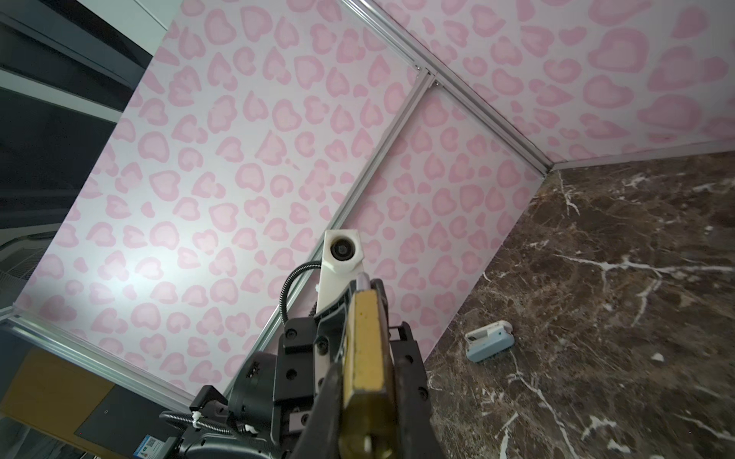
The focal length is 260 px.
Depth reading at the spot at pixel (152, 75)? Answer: I'd say 60.0 centimetres.
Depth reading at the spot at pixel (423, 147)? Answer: I'd say 68.7 centimetres.
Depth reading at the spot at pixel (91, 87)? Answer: I'd say 195.0 centimetres.
